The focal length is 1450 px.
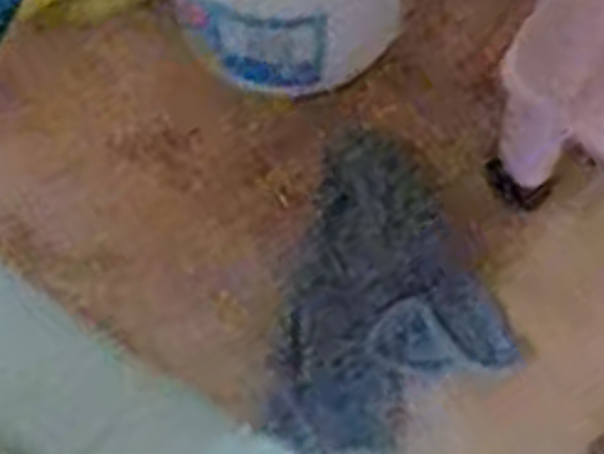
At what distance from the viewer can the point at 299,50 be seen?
613 millimetres

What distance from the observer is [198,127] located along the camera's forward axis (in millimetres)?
645

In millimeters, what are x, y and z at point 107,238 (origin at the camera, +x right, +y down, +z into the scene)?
(-85, 5, 642)

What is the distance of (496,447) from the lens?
0.58m

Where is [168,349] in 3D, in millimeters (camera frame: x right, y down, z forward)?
(-56, 51, 624)

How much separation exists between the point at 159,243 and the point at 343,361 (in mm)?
103

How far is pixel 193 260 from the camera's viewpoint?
63.4cm

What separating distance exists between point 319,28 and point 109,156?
0.11 m

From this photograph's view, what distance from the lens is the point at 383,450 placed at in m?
0.59

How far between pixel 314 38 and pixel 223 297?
117 mm

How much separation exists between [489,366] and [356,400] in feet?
0.18

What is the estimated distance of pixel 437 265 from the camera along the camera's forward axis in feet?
1.96

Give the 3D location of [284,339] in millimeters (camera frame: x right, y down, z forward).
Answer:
(-7, 46, 604)

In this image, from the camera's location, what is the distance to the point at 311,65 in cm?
62.9

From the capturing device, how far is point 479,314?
0.59m

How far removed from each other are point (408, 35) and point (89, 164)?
154mm

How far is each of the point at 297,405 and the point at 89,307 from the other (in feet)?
0.35

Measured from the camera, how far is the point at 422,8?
0.67 metres
